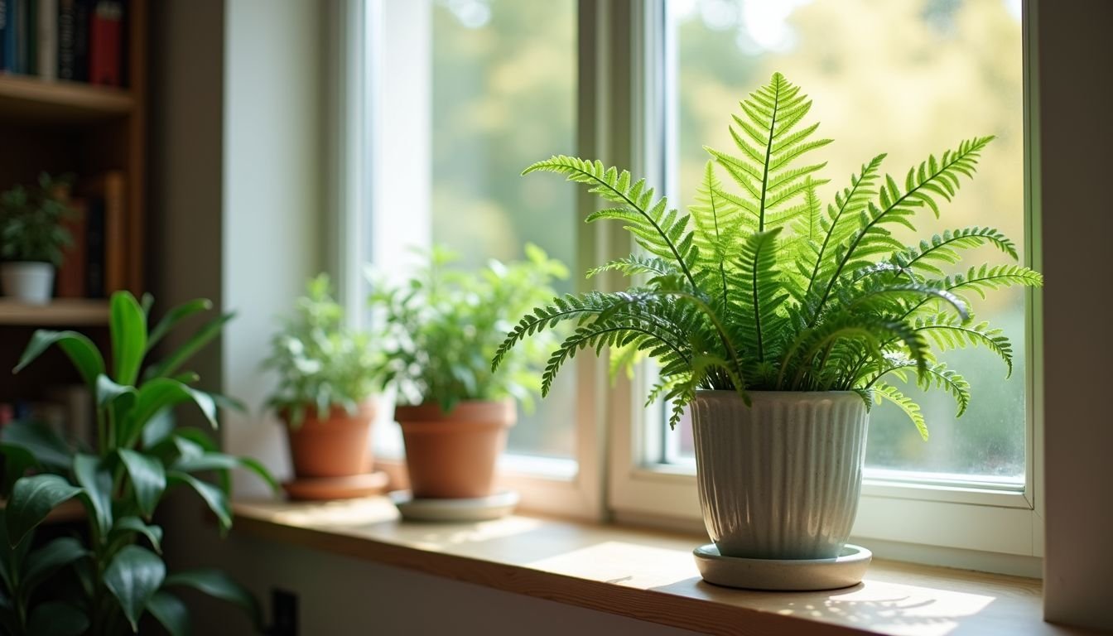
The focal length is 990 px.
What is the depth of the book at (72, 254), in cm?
205.7
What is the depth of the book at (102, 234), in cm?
205.1
